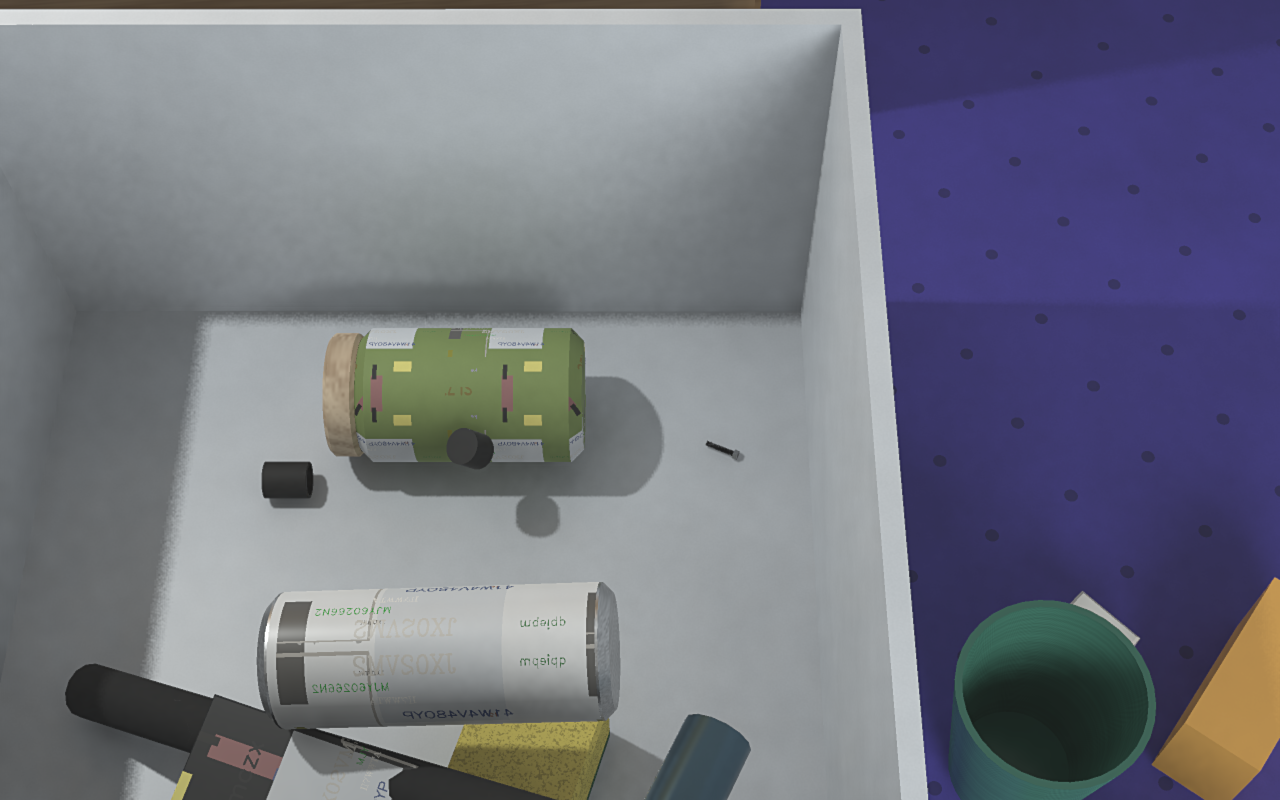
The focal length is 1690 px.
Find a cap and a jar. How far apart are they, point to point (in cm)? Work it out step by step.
Cap: pixel (287, 480), depth ≈ 82.3 cm
Jar: pixel (454, 390), depth ≈ 79.7 cm
Gap across the image ≈ 9.5 cm
Depth gap = 82.3 - 79.7 = 2.6 cm
Straight-line distance = sqrt(gap across the image^2 + depth gap^2) = sqrt(9.5^2 + 2.6^2) = 9.8 cm
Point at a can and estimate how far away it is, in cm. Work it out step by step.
Location: (440, 656)
Edges: (257, 660), (619, 651)
Apparent span = sqrt((619 - 257)^2 + (660 - 651)^2) = 362 px
True span ≈ 13.6 cm
Distance from the camera = focal length * true span / apparent span = 1690 * 13.6 / 362 = 63.5 cm
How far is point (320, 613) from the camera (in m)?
0.64
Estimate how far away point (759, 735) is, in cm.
77.5
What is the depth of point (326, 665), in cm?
63.4
